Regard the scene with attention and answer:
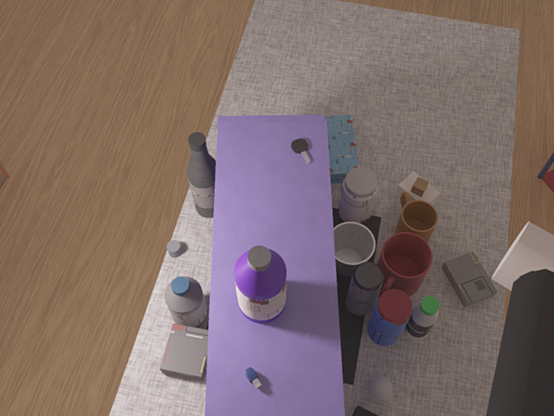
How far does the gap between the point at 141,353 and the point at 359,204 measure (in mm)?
484

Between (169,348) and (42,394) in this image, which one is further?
(42,394)

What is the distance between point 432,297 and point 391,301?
73 millimetres

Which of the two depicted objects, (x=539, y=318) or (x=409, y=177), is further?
(x=409, y=177)

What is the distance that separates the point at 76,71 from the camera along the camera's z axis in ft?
8.435

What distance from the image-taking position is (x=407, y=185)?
124.2 centimetres

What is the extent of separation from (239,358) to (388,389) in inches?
12.34

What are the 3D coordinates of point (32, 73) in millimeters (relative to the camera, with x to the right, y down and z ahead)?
(-1008, -553, 2565)

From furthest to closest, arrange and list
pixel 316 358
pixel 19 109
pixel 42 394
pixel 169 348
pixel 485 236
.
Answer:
1. pixel 19 109
2. pixel 42 394
3. pixel 485 236
4. pixel 169 348
5. pixel 316 358

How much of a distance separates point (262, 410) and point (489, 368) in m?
0.478

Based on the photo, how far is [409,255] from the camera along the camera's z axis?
3.919 ft

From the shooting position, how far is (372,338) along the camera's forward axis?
111.4 cm

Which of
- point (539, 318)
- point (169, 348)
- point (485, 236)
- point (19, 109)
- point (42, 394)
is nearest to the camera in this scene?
point (539, 318)

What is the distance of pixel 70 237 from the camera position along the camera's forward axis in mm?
2195

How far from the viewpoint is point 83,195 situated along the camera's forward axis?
228.0 centimetres

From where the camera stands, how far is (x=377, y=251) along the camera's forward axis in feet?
3.993

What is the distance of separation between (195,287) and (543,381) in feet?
1.969

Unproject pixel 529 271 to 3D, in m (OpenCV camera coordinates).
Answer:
(0.296, 0.074, 0.727)

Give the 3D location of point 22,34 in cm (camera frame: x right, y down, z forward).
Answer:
(-109.6, -74.7, 267.3)

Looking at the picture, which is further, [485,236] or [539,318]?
[485,236]

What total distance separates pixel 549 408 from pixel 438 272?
1.926ft

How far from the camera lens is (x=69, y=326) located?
2.037 m

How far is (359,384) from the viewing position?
1.091m
